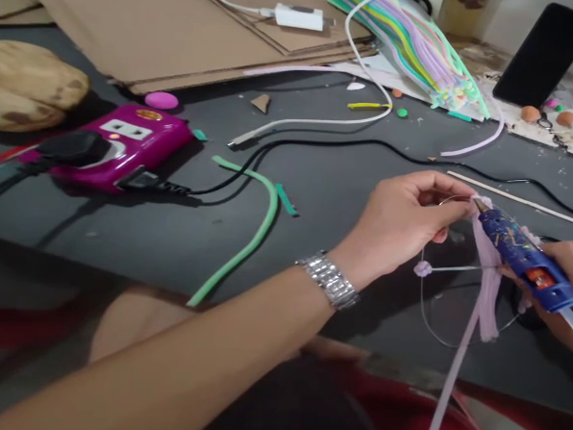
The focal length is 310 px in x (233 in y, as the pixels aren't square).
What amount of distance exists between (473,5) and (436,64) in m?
0.191

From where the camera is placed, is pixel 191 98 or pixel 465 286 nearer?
pixel 465 286

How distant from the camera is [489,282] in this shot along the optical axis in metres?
0.239

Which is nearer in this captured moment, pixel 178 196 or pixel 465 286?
pixel 465 286

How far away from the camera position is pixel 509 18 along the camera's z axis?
35.9cm

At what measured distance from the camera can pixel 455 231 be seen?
11.20 inches

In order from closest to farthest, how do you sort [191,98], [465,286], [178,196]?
[465,286] → [178,196] → [191,98]

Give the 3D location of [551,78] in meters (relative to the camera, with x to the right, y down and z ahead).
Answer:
(0.332, -0.244, 0.301)

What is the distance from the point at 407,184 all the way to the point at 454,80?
22.0cm

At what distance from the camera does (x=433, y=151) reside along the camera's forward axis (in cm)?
33.2

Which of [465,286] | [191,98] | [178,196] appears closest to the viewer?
[465,286]

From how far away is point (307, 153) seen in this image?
0.355 meters

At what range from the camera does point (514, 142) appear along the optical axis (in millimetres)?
322

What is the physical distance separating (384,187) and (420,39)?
0.281 m

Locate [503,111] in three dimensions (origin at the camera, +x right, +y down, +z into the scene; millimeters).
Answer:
(273, -185, 338)

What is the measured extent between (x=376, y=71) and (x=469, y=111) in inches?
5.74

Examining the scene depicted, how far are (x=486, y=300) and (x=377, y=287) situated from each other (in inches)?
3.75

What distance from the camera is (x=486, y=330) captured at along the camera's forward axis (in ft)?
0.778

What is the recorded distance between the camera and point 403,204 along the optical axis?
0.225 meters

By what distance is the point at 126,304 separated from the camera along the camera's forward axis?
37.2 cm

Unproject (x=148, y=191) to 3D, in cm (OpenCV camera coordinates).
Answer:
(-10.2, -2.9, 34.2)

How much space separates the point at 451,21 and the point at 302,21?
22.2cm
